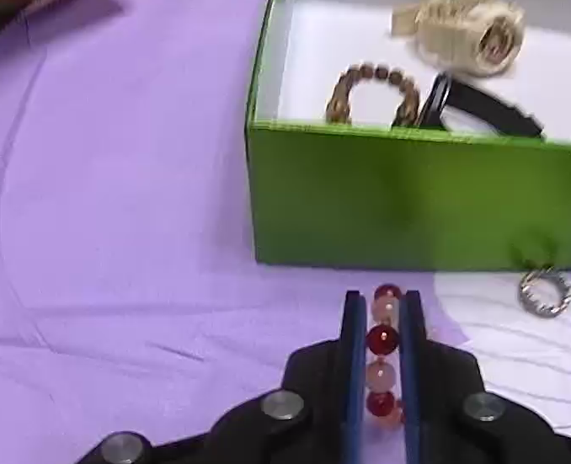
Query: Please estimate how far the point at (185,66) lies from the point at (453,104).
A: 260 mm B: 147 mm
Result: B
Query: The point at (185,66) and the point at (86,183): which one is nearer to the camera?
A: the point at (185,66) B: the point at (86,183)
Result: B
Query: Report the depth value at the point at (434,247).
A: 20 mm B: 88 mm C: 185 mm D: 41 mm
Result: C
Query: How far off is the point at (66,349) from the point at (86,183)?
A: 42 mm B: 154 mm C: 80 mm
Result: C
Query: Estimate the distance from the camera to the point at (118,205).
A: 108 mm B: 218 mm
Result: B
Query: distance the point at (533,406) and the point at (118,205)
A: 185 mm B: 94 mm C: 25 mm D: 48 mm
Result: A
